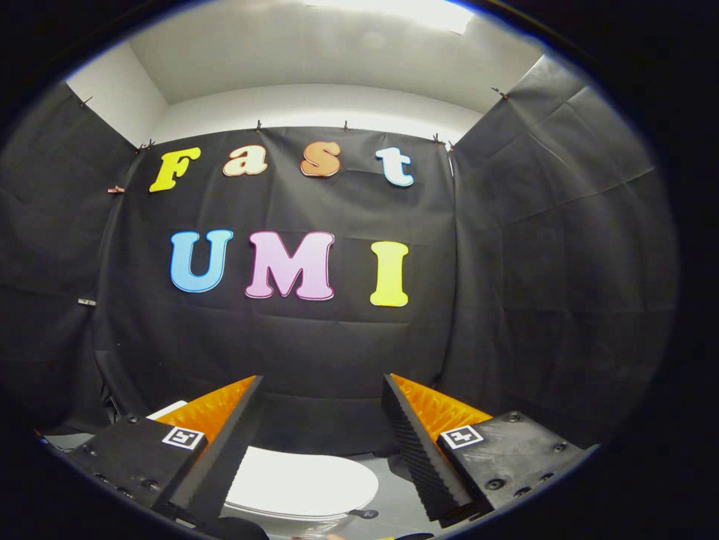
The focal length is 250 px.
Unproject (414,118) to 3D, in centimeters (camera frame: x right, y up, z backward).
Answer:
(44.7, 126.9, -145.6)

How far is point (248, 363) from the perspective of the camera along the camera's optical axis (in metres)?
0.865

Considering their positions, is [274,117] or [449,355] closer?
[449,355]

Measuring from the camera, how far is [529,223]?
0.759 meters

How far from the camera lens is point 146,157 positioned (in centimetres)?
98.6

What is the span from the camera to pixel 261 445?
78.3 cm

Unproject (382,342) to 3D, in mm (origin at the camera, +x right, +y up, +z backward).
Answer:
(101, -344, -985)

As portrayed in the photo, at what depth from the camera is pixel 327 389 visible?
0.895 metres

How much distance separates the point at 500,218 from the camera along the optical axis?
36.96 inches

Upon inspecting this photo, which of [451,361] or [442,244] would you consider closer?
[451,361]

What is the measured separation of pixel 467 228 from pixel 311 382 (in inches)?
44.36

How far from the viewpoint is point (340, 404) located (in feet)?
2.927

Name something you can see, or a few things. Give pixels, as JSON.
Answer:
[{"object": "white tank", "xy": [165, 409]}, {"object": "grey floor", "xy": [392, 499]}]

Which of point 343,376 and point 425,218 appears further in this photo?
point 425,218

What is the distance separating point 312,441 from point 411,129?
86.93 inches

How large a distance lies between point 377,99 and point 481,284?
62.23 inches

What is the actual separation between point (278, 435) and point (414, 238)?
1.232 m

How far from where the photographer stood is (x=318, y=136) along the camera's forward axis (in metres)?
1.256
